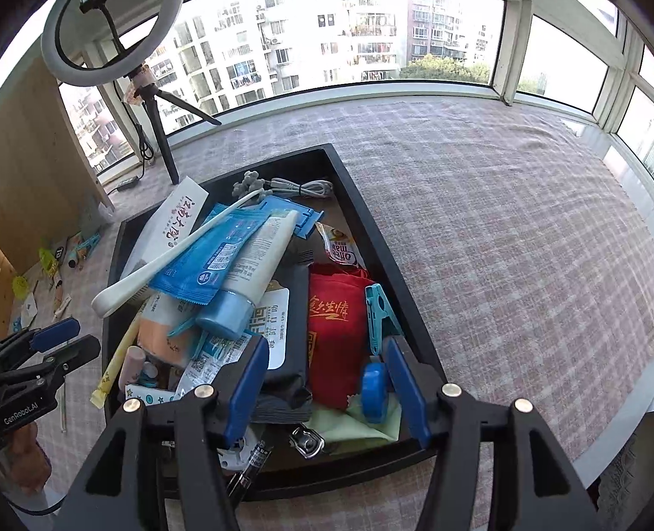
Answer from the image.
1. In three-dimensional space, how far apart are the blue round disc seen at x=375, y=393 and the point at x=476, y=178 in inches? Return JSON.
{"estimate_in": 13.1}
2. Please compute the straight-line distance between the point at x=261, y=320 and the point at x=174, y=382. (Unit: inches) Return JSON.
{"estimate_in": 5.0}
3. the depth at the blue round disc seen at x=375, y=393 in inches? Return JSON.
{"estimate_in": 6.2}
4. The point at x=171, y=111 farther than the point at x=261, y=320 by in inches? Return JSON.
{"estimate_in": 8.9}
